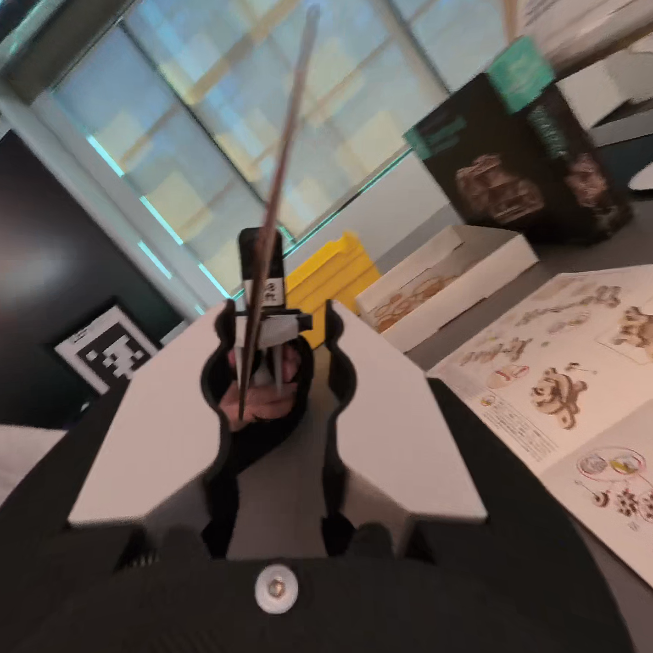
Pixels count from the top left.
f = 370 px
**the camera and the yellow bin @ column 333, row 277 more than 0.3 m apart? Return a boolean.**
true

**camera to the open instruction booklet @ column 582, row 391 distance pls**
around 0.21 m

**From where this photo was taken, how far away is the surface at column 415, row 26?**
around 2.76 m

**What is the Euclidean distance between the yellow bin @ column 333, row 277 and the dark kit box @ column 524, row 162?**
around 0.29 m

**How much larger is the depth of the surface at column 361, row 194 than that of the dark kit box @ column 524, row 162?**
around 2.57 m

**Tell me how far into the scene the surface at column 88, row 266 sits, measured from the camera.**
around 1.42 m

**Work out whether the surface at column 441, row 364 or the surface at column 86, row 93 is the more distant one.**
the surface at column 86, row 93

